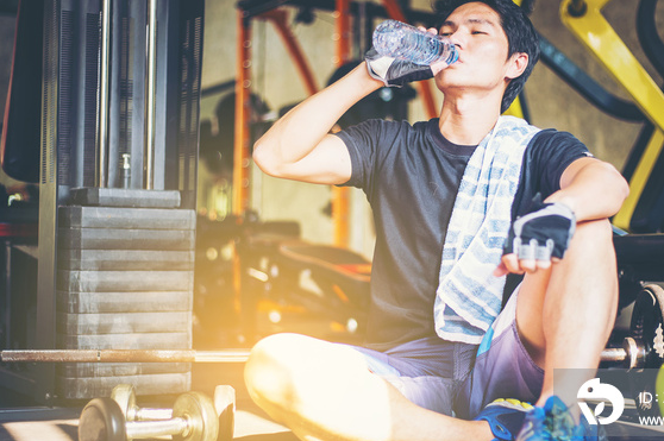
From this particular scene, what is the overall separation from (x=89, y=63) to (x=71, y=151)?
25 centimetres

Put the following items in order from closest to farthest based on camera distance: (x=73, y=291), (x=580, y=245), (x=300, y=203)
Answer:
(x=580, y=245) → (x=73, y=291) → (x=300, y=203)

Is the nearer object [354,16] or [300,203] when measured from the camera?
[354,16]

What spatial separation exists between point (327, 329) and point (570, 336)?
3.90 meters

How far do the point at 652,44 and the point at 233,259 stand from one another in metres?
3.16

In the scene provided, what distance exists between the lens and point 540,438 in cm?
127

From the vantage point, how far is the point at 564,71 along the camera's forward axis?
3572 mm

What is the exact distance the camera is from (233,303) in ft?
18.0

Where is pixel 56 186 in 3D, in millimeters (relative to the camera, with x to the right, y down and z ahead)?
(-761, -95, 2407)

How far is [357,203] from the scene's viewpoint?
24.7ft

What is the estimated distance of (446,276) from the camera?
1.63m

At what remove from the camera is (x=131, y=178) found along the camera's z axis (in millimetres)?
2538

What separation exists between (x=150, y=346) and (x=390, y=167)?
100cm

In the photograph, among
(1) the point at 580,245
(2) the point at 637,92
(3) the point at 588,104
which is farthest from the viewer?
(3) the point at 588,104

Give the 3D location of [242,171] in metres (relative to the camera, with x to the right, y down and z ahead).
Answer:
(-0.65, -0.35, 6.22)

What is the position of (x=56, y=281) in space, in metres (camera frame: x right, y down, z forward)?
(-0.75, 0.17, 2.38)

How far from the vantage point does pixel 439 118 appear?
5.91ft

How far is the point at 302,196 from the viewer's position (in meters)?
8.43

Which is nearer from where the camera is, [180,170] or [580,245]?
[580,245]

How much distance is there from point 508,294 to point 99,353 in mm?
917

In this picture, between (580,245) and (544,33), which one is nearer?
(580,245)

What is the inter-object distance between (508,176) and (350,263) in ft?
9.29

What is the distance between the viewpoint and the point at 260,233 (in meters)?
5.53
